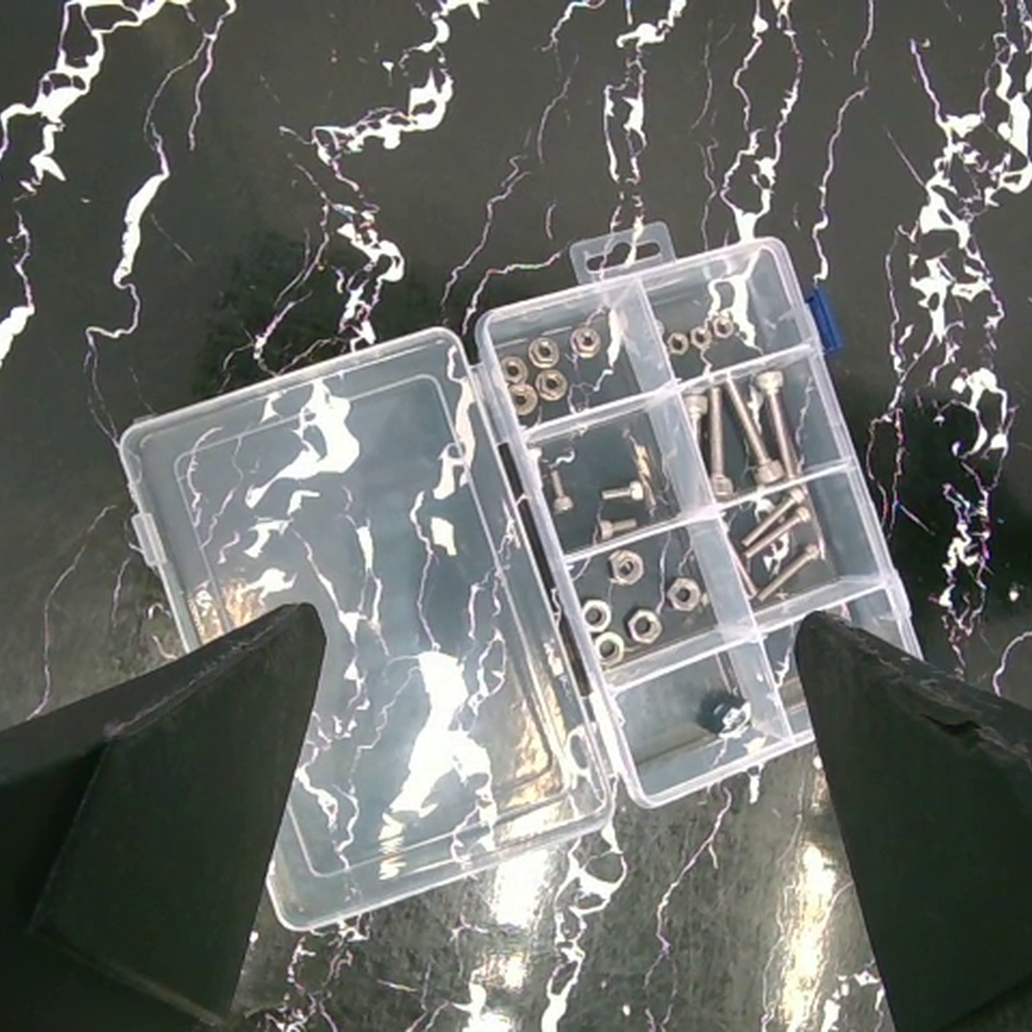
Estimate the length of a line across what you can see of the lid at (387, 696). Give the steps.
Physical size ≈ 21.1 cm
Edges: (279, 379), (450, 880)
Size in the image = √((450 − 279)² + (880 − 379)²) = 529 px
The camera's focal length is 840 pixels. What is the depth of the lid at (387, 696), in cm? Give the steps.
Depth = focal length × physical size ÷ size in the image = 840 × 21.1 ÷ 529 = 33.5 cm
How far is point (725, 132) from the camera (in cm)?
38.2
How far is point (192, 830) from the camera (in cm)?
9.9
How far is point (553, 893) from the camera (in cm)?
34.5
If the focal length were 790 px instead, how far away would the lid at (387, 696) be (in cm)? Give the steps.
Depth = focal length × physical size ÷ size in the image = 790 × 21.1 ÷ 529 = 31.5 cm
